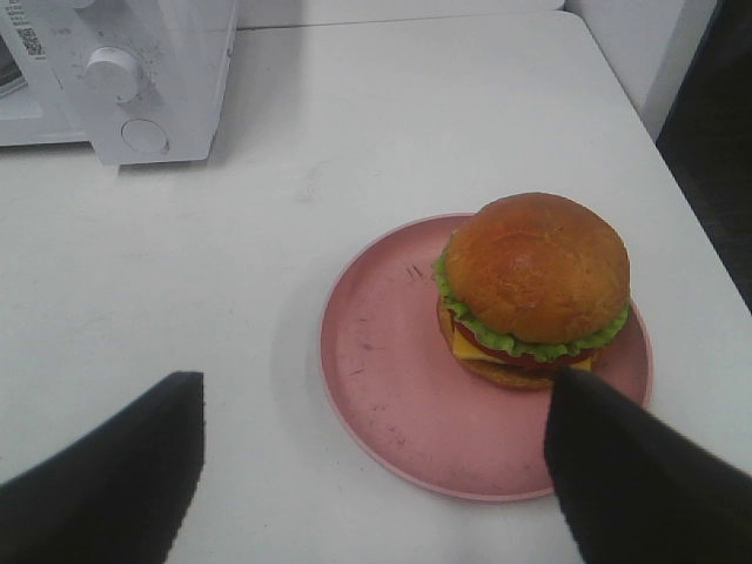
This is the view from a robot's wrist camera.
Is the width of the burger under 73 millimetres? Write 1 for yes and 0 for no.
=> 0
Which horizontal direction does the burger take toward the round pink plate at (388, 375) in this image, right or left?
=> left
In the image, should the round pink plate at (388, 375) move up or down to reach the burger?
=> up
